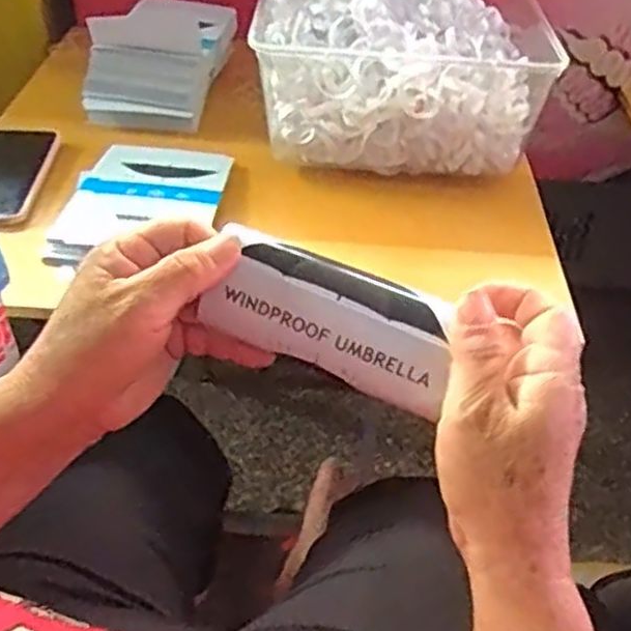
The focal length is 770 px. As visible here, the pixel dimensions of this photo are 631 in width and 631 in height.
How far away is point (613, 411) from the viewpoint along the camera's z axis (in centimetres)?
132.2

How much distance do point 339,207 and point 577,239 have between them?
2.321ft

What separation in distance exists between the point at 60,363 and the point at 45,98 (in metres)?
0.768

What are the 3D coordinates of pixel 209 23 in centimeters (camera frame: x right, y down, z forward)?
(-12.9, -36.1, 96.2)

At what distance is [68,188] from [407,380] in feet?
1.826

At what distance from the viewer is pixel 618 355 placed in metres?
1.352

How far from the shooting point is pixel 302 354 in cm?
34.4

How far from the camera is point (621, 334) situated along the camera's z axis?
1.362 metres

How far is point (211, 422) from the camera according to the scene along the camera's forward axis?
1.279 m

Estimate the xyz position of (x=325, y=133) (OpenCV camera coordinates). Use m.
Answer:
(0.012, -0.190, 0.808)

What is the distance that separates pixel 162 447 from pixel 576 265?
0.918 metres

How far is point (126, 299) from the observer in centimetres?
31.6

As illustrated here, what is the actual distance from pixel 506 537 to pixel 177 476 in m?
0.590

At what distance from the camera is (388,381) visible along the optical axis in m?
0.335

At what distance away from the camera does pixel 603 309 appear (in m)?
1.397

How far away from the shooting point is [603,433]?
130.0 cm

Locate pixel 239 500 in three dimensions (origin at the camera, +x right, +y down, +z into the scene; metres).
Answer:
(-0.114, 0.283, 1.178)

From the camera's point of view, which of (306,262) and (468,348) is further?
(306,262)

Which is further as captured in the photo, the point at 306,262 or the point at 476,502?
the point at 306,262

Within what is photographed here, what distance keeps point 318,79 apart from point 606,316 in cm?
82.7
